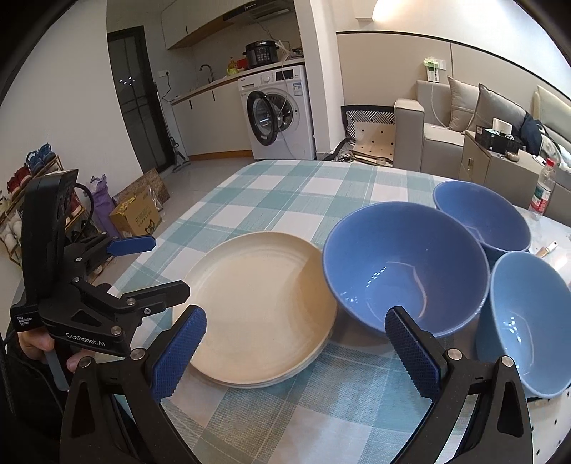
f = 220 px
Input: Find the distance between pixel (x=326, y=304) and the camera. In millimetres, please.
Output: 231 mm
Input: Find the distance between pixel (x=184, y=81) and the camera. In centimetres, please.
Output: 191.4 cm
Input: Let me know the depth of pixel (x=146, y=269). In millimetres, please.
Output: 351 mm
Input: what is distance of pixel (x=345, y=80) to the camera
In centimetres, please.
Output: 156.3 cm
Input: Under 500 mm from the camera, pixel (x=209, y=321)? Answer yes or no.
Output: Yes
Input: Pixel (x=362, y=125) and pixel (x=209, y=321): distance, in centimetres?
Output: 214.3 cm
